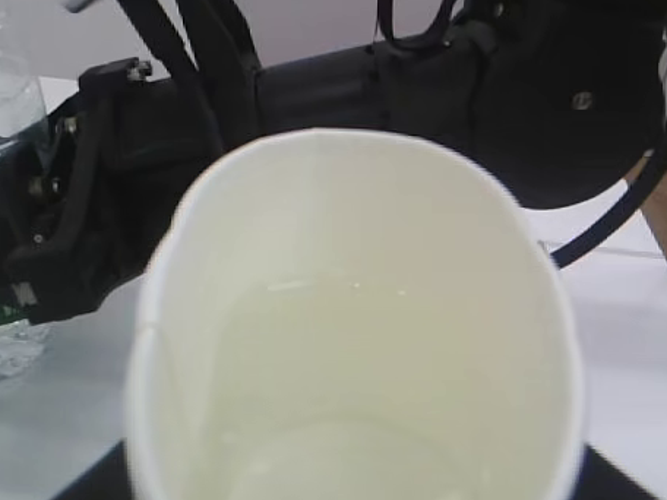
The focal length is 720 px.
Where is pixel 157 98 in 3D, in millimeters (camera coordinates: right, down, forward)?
(-54, -46, 220)

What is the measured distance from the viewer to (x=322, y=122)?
0.22 metres

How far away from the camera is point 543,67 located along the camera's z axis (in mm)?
209

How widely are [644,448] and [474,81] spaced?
0.15 meters

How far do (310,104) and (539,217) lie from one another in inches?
8.88

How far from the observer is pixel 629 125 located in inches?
8.57

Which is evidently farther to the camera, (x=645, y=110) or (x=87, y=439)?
(x=87, y=439)

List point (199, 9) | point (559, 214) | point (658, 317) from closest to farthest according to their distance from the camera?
point (199, 9), point (658, 317), point (559, 214)

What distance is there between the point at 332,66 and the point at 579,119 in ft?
0.25

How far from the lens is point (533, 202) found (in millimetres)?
236

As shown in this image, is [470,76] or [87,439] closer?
[470,76]

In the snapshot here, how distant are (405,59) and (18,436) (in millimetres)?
183

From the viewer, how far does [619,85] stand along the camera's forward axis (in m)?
0.21

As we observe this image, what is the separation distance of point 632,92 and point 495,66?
0.04m

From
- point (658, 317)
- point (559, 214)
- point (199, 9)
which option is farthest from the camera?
point (559, 214)

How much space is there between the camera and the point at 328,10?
77.93 inches

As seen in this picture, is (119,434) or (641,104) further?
(119,434)

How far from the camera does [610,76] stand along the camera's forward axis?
0.21m

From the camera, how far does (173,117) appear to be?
21.6cm

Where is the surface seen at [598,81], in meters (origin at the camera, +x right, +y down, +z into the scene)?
(0.077, -0.049, 0.210)

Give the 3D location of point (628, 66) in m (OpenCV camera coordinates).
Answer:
(0.085, -0.053, 0.208)

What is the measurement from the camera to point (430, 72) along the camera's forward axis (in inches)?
8.57

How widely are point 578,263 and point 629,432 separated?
0.370 feet
